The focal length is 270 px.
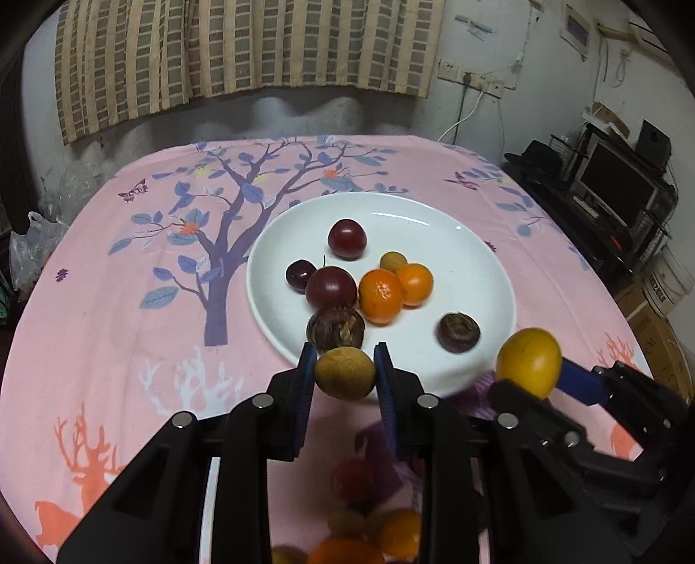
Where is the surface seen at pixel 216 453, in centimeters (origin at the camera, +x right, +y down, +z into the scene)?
(-4.1, 5.4, 6.6)

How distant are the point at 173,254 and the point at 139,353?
0.424 ft

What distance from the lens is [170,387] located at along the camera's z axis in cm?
17.1

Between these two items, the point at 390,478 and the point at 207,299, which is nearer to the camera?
the point at 390,478

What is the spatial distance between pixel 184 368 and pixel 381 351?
168 mm

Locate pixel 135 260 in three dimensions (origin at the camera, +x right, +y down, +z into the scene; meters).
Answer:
(-0.250, -0.030, 0.249)

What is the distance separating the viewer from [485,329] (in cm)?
22.1

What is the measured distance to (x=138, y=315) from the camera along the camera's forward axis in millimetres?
206

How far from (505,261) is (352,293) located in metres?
0.236

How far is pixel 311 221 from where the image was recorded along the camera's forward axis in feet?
0.958

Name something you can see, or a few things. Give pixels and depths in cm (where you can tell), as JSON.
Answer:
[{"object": "monitor", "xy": [617, 182]}, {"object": "checked curtain", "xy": [243, 52]}, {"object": "white plate", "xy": [456, 243], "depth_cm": 29.5}, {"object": "dark cherry", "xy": [300, 274], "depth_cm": 22.7}, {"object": "table", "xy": [109, 313]}, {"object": "tan longan", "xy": [345, 373], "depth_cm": 10.5}]

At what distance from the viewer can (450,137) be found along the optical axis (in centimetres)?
93.1

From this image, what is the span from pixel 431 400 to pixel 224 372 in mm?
167

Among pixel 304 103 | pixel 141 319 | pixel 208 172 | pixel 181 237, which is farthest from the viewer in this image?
pixel 304 103

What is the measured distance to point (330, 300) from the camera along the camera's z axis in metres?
0.201

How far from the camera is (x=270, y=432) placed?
6.9 cm

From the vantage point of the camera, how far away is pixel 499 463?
51mm

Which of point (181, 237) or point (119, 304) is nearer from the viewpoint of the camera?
point (119, 304)
